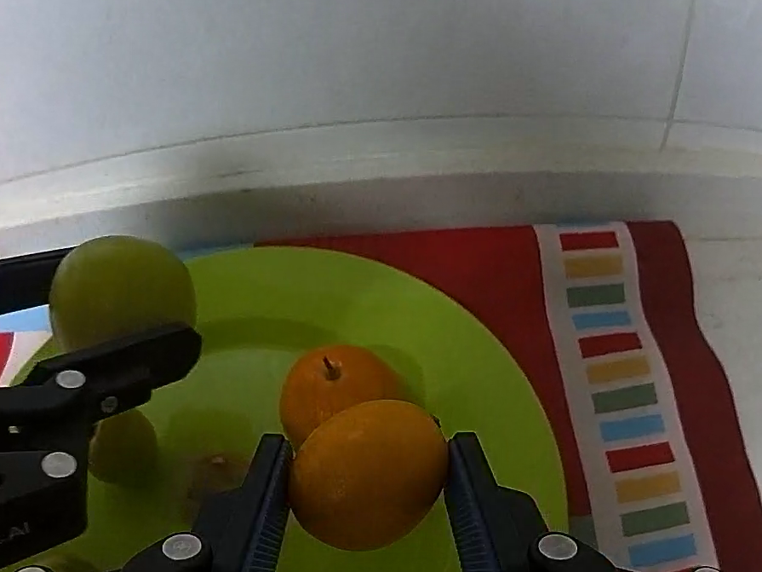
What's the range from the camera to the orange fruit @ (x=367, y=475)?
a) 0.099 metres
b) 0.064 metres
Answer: a) 0.099 metres
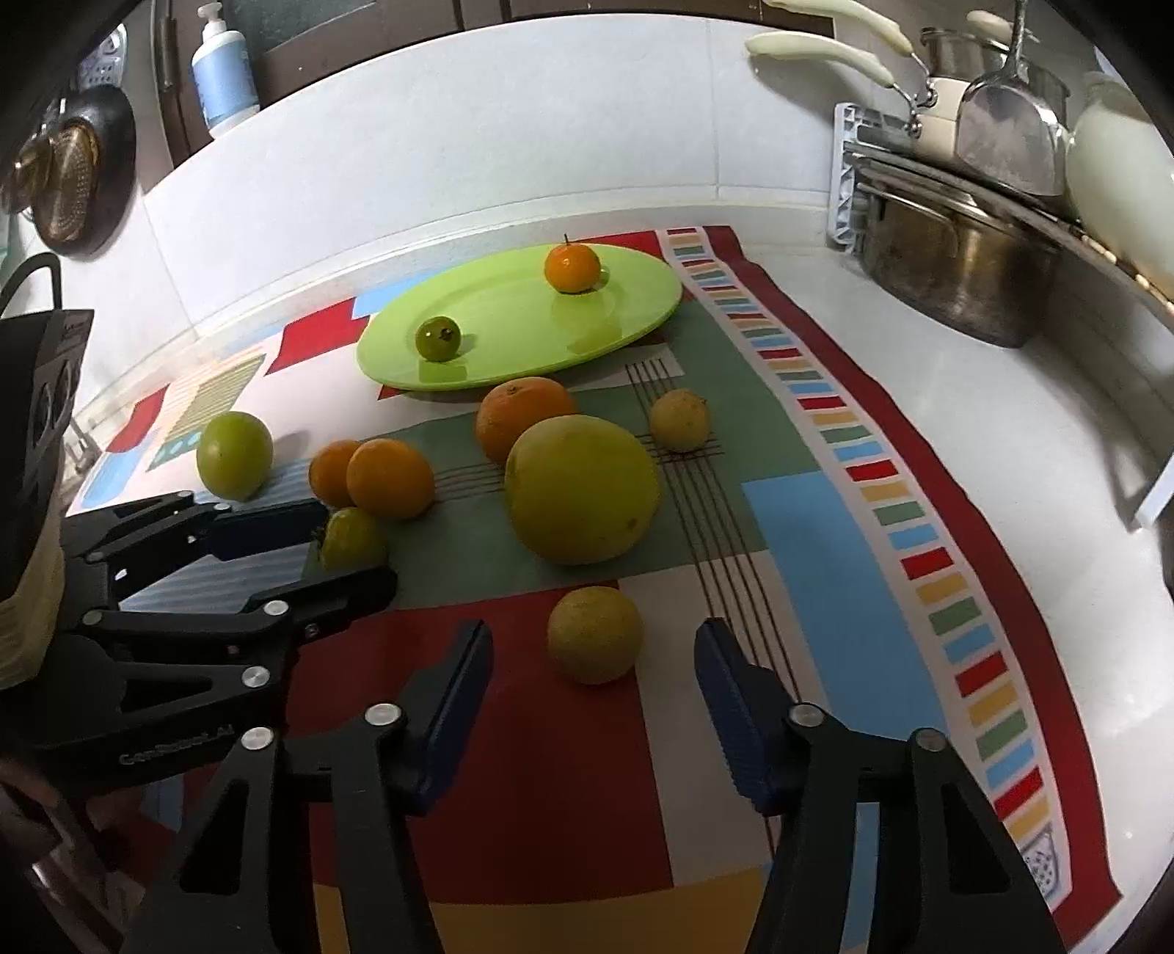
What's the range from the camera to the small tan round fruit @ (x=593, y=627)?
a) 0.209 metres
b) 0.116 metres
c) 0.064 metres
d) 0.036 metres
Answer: b) 0.116 metres
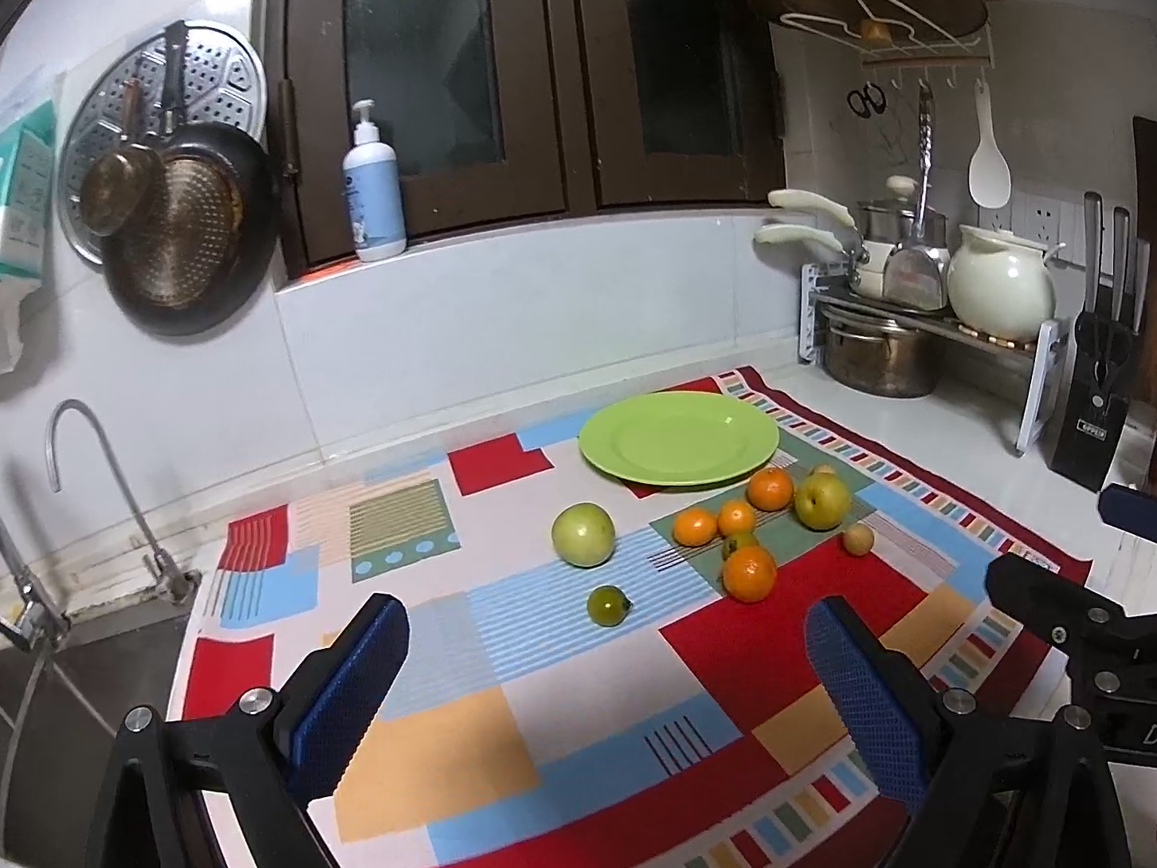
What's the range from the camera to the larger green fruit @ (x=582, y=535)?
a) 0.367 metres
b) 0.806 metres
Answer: a) 0.367 metres
